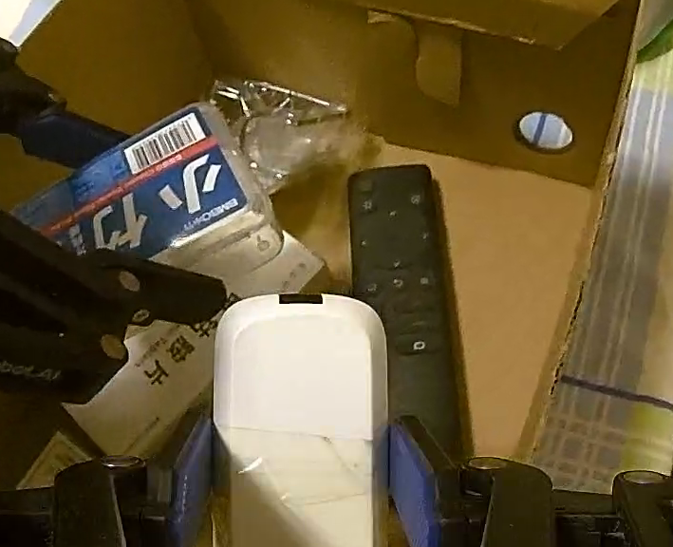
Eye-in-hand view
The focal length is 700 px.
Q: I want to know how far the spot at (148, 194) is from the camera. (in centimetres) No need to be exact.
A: The spot at (148, 194) sits about 21 centimetres away.
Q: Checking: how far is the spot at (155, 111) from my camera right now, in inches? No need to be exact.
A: Its depth is about 13 inches.
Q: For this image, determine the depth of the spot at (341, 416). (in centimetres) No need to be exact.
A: I'd say 14 centimetres.
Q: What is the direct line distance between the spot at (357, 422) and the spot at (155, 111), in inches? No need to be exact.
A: Estimated: 9 inches.
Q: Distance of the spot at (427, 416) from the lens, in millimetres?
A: 265 millimetres.
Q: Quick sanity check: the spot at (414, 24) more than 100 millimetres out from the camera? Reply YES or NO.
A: YES
